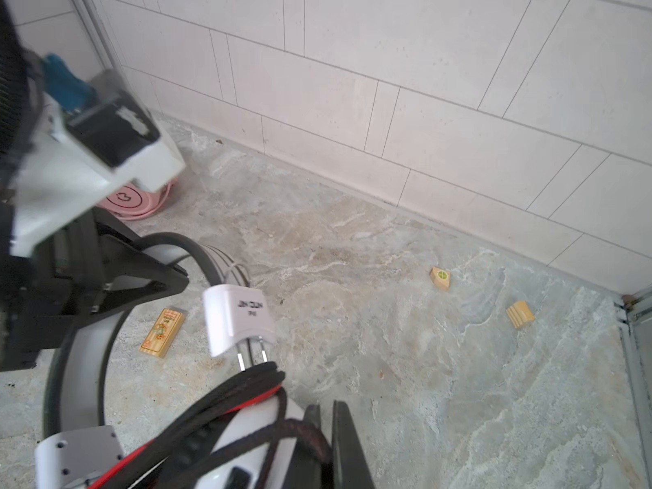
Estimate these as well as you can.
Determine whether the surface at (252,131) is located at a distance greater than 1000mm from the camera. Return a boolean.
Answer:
false
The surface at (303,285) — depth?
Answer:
447mm
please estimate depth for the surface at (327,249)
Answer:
494mm
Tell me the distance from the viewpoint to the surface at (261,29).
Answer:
498mm
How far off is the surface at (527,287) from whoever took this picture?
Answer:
480mm
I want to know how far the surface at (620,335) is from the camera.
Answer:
450mm
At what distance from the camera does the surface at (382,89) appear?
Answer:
474mm
